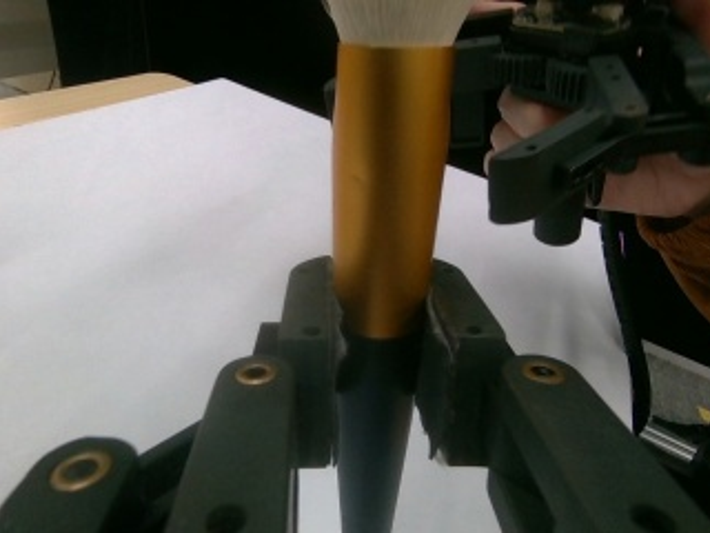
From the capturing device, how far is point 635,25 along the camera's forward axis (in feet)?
0.591

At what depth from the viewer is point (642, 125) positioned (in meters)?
0.143

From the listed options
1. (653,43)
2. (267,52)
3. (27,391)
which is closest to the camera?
(653,43)

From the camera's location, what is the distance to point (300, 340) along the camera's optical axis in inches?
2.89

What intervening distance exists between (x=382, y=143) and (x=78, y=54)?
1.437 metres

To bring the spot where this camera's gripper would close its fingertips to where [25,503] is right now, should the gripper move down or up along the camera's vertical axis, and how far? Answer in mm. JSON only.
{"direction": "down", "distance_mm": 18}

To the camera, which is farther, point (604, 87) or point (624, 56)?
point (624, 56)

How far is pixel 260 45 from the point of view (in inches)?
42.63

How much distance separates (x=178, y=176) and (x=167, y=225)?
73 millimetres

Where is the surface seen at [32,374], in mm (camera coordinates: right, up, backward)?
(-147, -49, -209)

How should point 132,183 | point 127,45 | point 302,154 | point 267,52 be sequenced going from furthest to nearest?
point 127,45 > point 267,52 > point 302,154 > point 132,183

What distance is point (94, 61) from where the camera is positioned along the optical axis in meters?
1.234

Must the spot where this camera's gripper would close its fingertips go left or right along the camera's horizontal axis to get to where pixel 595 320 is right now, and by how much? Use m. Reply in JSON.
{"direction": "right", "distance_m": 0.175}

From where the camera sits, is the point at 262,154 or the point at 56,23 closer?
the point at 262,154

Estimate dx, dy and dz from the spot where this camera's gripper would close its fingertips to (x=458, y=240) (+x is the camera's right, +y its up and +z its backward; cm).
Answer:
(8.3, 2.9, -29.9)

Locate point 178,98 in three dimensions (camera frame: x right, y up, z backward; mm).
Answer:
(-194, 184, -515)

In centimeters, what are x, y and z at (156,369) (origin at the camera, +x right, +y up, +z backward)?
(-9.7, -5.0, -22.9)

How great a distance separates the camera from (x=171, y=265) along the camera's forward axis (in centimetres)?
29.4

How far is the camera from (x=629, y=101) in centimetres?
14.7

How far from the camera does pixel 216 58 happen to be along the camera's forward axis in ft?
3.886

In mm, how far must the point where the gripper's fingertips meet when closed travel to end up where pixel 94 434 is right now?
153

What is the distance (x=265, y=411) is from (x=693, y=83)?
15.9 centimetres

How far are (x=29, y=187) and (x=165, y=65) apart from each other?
1163 mm

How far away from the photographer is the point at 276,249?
33.6cm

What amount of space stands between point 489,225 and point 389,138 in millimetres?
397

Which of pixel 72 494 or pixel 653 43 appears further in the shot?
pixel 653 43

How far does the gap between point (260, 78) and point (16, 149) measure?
0.851 meters
